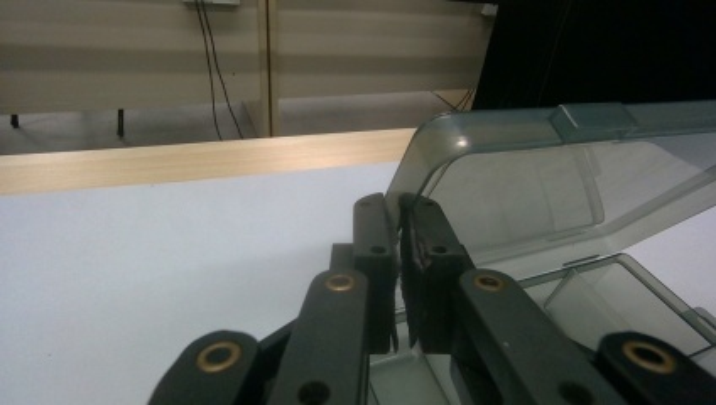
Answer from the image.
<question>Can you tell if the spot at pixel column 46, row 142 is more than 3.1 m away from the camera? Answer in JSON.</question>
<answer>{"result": false}</answer>
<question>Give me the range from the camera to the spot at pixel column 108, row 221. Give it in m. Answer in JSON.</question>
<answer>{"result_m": 0.266}</answer>
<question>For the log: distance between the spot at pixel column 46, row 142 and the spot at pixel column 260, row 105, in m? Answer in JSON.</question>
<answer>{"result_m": 0.866}</answer>
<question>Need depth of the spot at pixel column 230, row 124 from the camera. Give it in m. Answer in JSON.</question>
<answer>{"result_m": 1.646}</answer>
